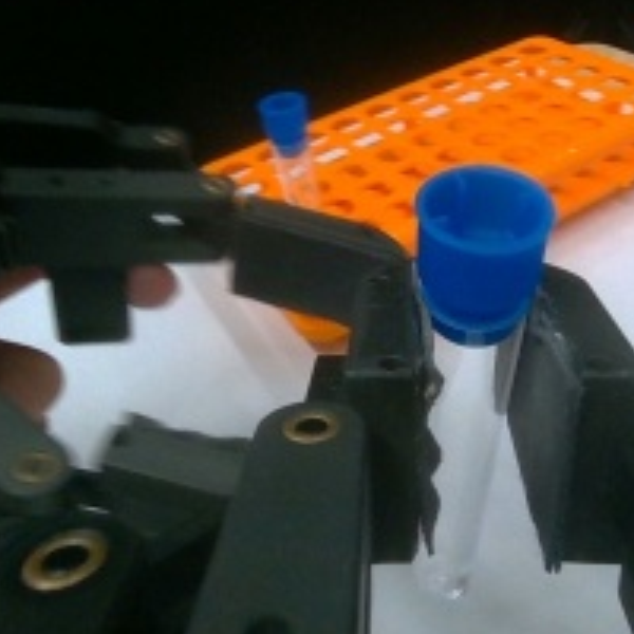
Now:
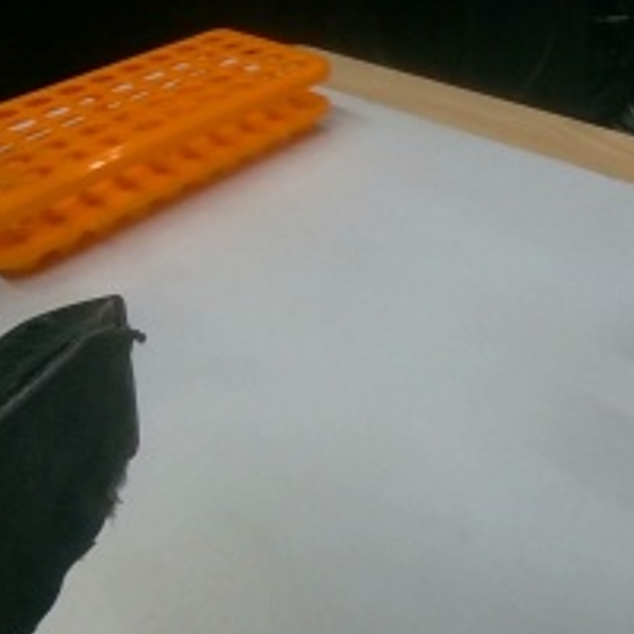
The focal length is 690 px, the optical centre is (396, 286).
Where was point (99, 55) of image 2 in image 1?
[345, 26]
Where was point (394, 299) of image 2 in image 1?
out of view
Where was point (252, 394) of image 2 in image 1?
out of view
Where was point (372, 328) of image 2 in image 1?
out of view
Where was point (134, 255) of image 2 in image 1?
hidden
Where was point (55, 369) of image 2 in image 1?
on the gripper
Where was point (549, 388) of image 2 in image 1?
out of view
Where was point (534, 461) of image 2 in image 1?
out of view
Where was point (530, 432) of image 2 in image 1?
out of view
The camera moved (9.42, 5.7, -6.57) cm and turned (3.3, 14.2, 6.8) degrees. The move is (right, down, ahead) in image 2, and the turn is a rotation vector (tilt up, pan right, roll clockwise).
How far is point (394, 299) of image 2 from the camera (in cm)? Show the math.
Same point in image 1: out of view, so can't triangulate
Depth ≈ 33.1 cm
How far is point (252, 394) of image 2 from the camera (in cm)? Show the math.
Same point in image 1: out of view, so can't triangulate
Depth ≈ 28.7 cm
